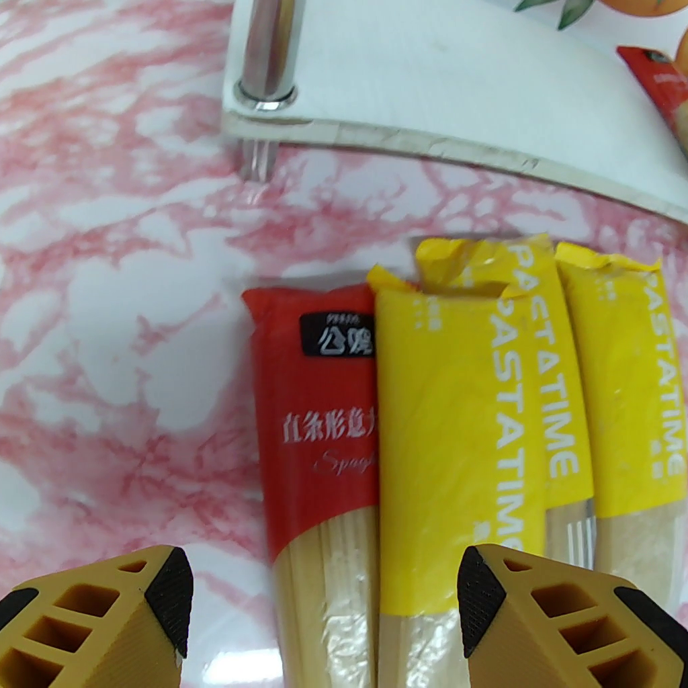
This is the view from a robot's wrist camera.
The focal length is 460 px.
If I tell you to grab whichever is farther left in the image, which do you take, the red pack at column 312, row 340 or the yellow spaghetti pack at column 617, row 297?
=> the red pack
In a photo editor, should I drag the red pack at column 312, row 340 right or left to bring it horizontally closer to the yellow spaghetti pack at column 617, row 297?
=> right
